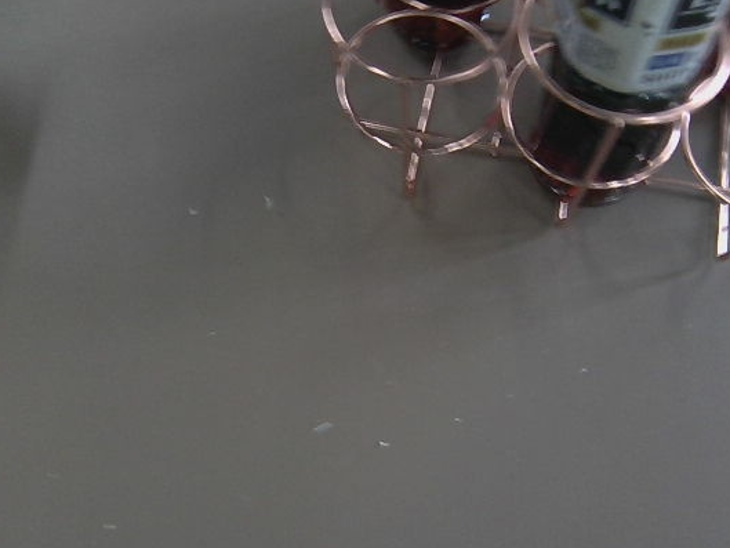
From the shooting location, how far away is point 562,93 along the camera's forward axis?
30.8 centimetres

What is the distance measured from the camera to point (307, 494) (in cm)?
33.5

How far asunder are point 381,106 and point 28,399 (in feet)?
0.892

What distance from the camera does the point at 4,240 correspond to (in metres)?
0.392

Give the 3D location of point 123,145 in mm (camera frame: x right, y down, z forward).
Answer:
(-153, -81, 410)

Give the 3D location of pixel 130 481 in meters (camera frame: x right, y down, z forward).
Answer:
(-0.127, 0.112, 0.342)

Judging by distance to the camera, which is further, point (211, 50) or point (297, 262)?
point (211, 50)

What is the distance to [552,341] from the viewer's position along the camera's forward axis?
0.355 metres

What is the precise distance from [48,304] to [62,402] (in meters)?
0.060

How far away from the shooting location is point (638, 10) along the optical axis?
0.252 meters

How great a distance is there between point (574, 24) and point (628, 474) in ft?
0.728

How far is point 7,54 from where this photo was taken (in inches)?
17.20

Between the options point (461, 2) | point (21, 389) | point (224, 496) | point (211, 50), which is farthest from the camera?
point (211, 50)

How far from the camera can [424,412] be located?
346 millimetres

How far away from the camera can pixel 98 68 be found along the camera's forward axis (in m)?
0.430

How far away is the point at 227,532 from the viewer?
33.1 centimetres

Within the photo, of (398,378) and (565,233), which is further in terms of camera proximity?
(565,233)

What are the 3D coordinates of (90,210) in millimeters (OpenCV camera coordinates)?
(-169, -39, 396)

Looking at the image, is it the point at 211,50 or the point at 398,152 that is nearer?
the point at 398,152

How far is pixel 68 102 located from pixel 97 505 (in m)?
0.255

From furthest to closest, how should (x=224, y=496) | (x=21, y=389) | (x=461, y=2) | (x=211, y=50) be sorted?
(x=211, y=50)
(x=461, y=2)
(x=21, y=389)
(x=224, y=496)

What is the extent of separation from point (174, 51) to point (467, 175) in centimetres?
21.1

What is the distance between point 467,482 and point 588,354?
97mm
